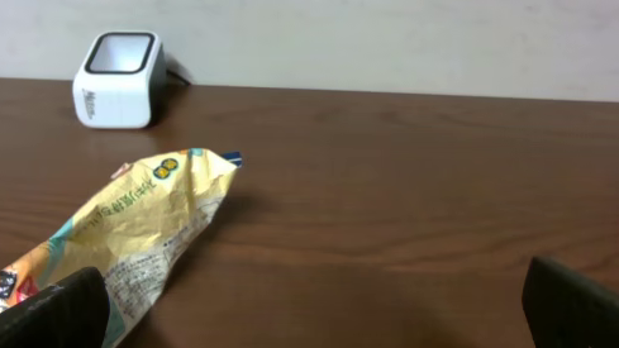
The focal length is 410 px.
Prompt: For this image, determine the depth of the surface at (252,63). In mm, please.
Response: 590mm from the camera.

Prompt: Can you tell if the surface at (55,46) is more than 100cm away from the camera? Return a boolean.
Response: false

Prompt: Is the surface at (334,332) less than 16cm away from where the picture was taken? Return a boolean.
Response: false

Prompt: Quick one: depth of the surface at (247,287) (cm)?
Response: It's roughly 30.4cm from the lens.

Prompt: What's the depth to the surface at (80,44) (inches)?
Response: 22.9in.

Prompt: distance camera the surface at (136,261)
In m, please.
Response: The camera is 0.264m from the surface at (136,261).

